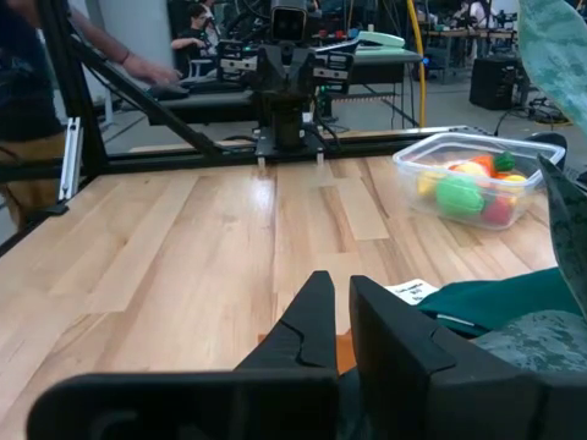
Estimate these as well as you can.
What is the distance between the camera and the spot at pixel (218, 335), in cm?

33.4 cm

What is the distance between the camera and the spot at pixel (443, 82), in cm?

590.8 cm

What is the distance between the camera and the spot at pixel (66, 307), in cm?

38.3 cm

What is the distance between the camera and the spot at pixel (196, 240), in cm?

49.0 cm

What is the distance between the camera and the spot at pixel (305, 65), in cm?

52.1 cm

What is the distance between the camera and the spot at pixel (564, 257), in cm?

12.3 cm

